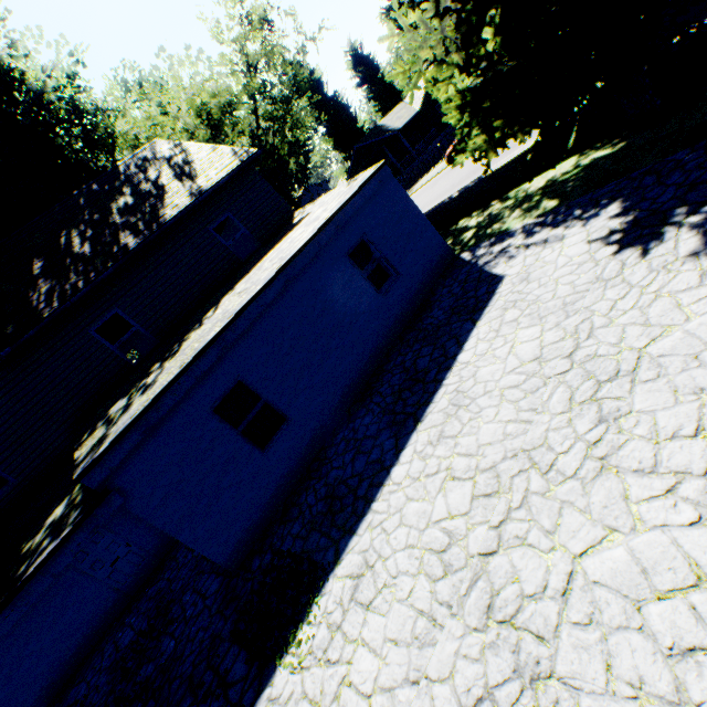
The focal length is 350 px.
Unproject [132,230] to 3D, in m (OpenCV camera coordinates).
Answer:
(-7.32, -4.07, 11.68)

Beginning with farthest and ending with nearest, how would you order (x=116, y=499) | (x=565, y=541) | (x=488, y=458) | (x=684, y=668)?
1. (x=116, y=499)
2. (x=488, y=458)
3. (x=565, y=541)
4. (x=684, y=668)

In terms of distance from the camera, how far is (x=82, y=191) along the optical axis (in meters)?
14.8

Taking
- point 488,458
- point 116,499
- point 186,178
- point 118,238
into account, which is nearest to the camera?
point 488,458

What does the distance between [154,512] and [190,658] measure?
2.57 meters

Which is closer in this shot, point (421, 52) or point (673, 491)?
point (673, 491)

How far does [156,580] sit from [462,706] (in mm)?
10032

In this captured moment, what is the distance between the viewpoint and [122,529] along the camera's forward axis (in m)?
10.3

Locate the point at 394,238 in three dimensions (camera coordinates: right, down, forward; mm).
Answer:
(1170, -3261, 9984)

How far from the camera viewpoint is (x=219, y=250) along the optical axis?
12.5 meters

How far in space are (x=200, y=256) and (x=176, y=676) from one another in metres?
11.0

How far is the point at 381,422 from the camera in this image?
712cm

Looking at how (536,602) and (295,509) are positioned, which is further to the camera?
(295,509)

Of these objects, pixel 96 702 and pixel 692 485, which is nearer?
pixel 692 485

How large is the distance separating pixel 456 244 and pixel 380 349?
16.3ft

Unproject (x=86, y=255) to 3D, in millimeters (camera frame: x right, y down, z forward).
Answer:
(-8555, -3135, 11336)

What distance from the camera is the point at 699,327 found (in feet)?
12.4

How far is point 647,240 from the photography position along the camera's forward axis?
530 centimetres

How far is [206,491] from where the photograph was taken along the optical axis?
23.0 feet

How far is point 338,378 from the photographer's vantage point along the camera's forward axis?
8.68 m

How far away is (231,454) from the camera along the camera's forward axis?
7.31 m

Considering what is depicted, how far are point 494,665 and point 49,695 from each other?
41.8 ft

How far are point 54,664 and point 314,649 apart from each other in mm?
9975
